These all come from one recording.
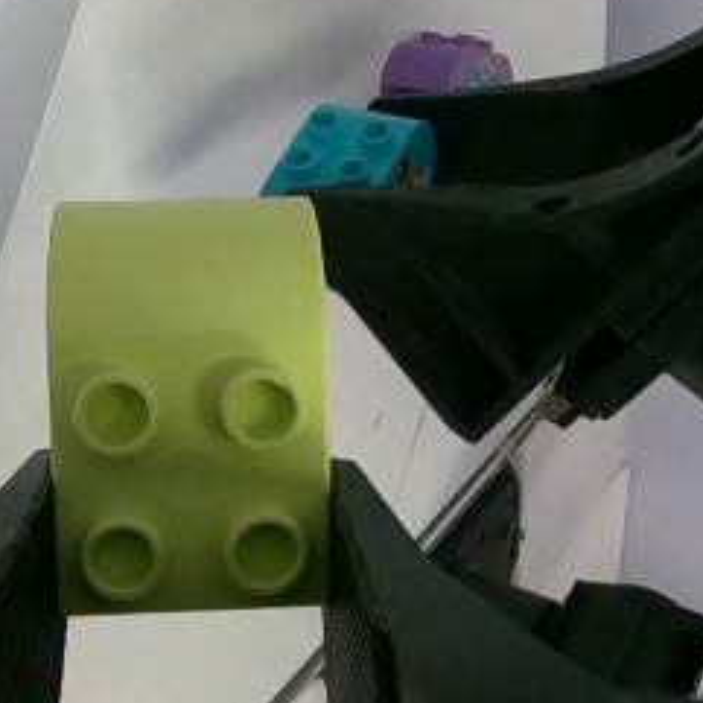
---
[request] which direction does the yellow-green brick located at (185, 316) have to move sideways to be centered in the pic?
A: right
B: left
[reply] A
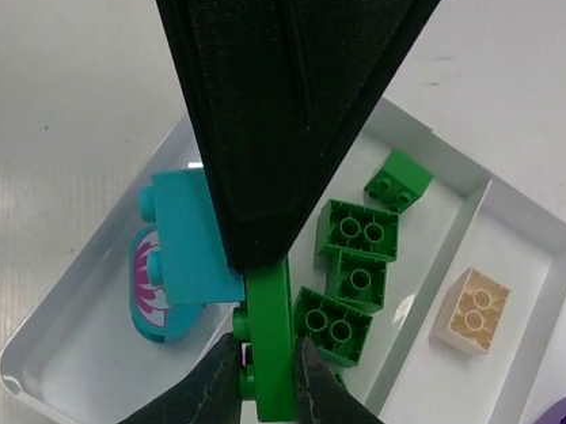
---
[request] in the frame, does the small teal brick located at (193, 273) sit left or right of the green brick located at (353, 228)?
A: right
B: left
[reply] B
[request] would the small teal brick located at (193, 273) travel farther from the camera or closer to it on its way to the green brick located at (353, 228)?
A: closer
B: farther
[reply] B
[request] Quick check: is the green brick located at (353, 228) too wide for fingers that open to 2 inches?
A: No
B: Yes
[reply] A
